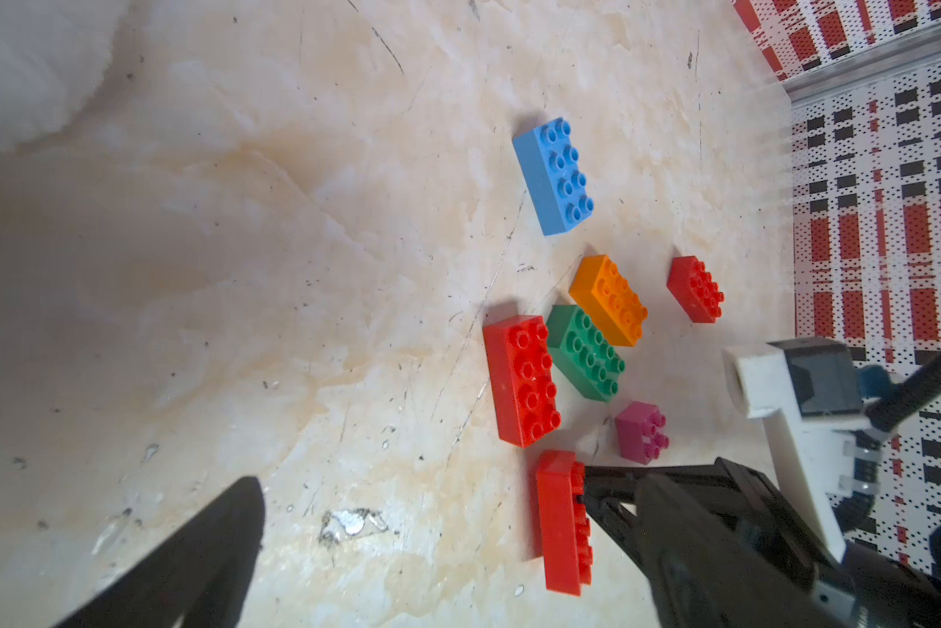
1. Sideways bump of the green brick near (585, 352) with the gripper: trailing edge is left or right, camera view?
left
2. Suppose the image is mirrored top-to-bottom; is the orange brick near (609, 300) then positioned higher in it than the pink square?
no
